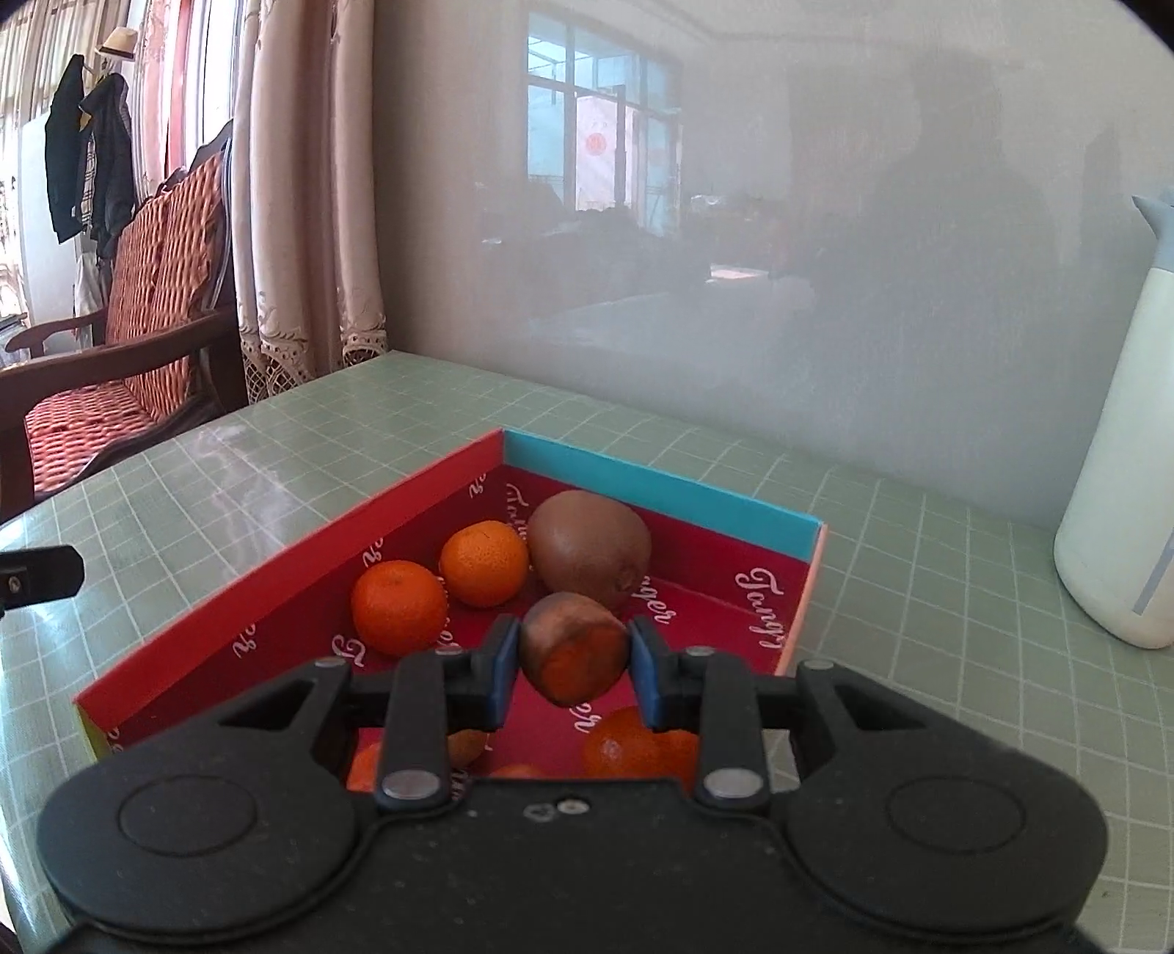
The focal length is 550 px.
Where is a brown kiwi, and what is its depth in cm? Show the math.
Position in the image: (589, 551)
Endpoints: (527, 529), (650, 567)
Span in the image = √((650 − 527)² + (567 − 529)²) = 129 px
Physical span ≈ 5.7 cm
Depth = focal length × physical span / span in the image = 550 × 5.7 / 129 = 24.3 cm
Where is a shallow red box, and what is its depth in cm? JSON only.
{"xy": [279, 580], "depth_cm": 18.5}
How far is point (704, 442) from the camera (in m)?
0.41
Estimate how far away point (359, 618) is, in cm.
20.5
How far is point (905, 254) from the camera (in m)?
0.32
